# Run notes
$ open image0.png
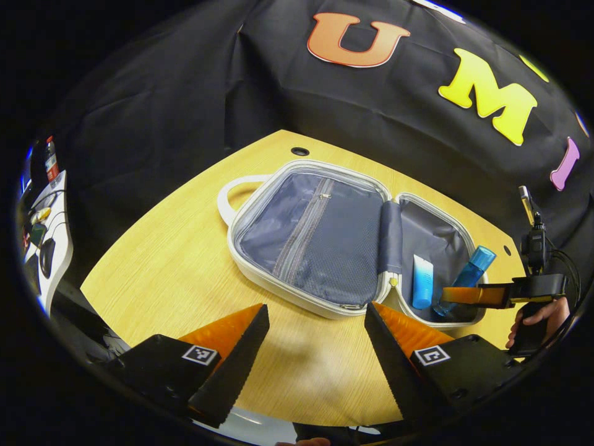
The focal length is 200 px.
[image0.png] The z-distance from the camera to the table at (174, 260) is 241 mm.
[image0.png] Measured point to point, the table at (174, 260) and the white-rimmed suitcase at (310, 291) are 196 mm apart.
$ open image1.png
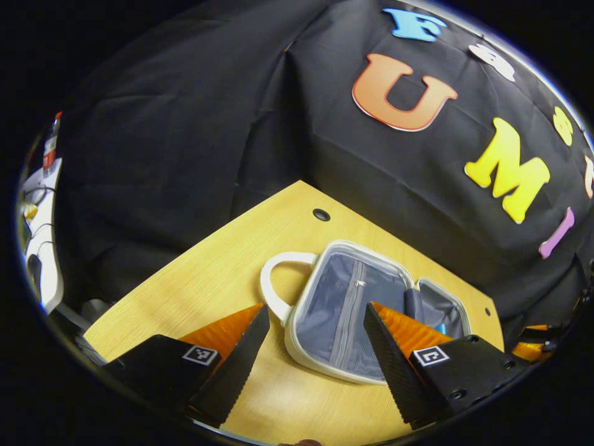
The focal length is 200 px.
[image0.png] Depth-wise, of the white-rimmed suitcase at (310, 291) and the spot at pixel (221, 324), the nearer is the spot at pixel (221, 324).
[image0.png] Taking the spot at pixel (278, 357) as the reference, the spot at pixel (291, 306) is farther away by 51 mm.
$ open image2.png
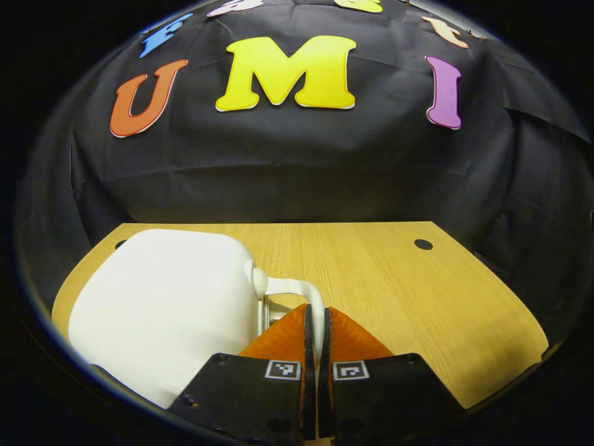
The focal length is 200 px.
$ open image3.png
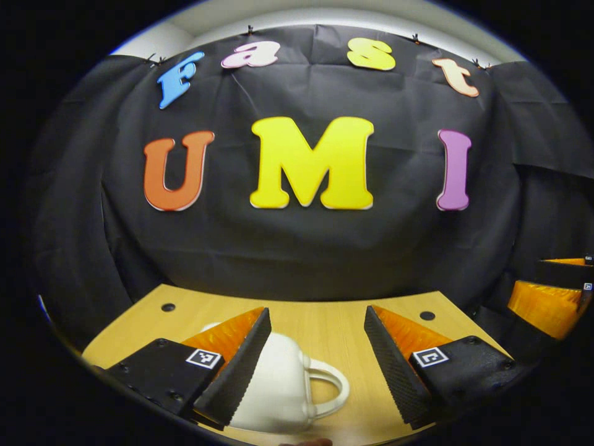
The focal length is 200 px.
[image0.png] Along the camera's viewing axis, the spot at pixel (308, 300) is 196 mm out.
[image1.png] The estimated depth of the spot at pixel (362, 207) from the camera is 632 mm.
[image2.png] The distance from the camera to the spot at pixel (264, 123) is 428 mm.
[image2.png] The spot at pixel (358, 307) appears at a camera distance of 284 mm.
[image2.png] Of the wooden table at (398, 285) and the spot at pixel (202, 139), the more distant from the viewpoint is the spot at pixel (202, 139).
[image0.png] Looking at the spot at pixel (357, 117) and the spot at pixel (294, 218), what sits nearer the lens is the spot at pixel (294, 218).
